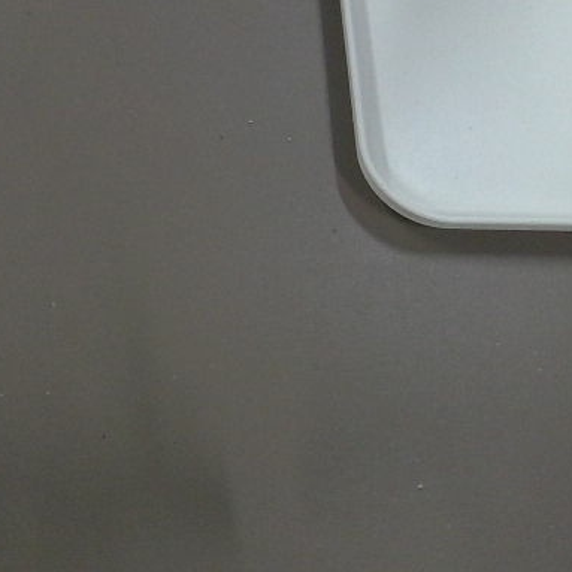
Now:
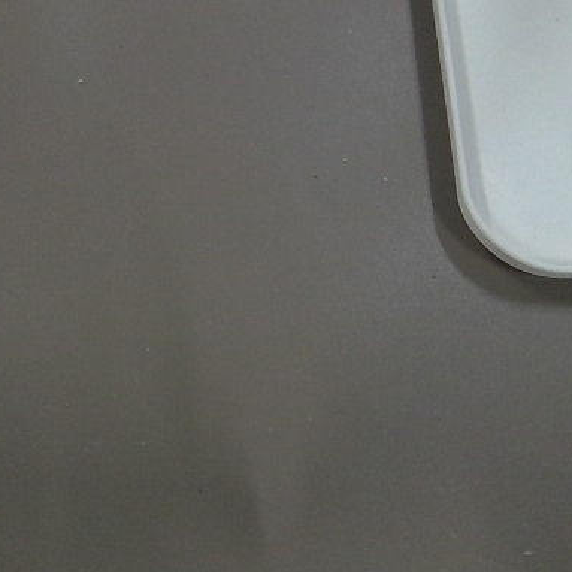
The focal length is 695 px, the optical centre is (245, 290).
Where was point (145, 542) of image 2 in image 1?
[49, 487]
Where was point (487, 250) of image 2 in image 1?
[386, 204]
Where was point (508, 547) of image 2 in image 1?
[401, 481]
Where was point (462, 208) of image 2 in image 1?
[361, 165]
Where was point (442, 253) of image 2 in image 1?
[343, 208]
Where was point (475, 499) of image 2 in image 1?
[370, 438]
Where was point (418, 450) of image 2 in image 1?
[316, 393]
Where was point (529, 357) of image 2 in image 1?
[424, 305]
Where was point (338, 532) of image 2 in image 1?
[237, 472]
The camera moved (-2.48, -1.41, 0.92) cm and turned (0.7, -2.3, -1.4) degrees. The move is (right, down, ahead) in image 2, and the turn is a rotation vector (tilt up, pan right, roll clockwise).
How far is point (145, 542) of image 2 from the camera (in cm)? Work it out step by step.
Match in image 1: (49, 487)
Lens distortion: small
Corrected for the turn = (49, 487) rotated by (-0.7, 2.3, 1.4) degrees = (73, 490)
Shift in x = 73 − 145 = -72 px
Pixels from centre = 73 − 245 = -172 px
Depth = (focal length × move right − pixels from centre × move ahead) / shift = (695 × (-2.48) − (-172) × 0.92) / (-72) = (-1723.6 − (-158.24)) / (-72) = -1565.36 / (-72) = 21.7 cm
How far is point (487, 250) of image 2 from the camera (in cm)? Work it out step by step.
Match in image 1: (386, 204)
Lens distortion: small
Corrected for the turn = (386, 204) rotated by (-0.7, 2.3, 1.4) degrees = (417, 216)
Shift in x = 417 − 487 = -70 px
Pixels from centre = 417 − 245 = 172 px
Depth = (focal length × move right − pixels from centre × move ahead) / shift = (695 × (-2.48) − 172 × 0.92) / (-70) = (-1723.6 − 158.24) / (-70) = -1881.84 / (-70) = 26.9 cm
